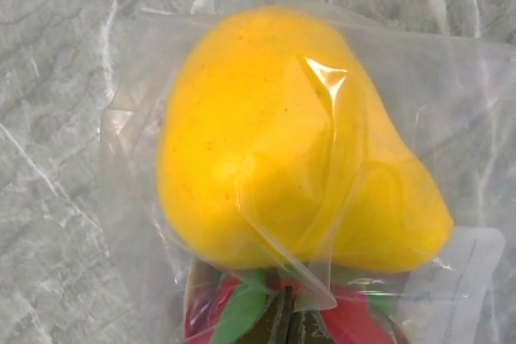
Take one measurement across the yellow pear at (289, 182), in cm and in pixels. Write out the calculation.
Actual size ≈ 7.5 cm
Edge pixels: (201, 41), (340, 264)
Size in pixels = √((340 - 201)² + (264 - 41)²) = 263 px
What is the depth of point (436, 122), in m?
0.20
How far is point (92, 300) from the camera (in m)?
0.21
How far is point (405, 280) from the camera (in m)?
0.21
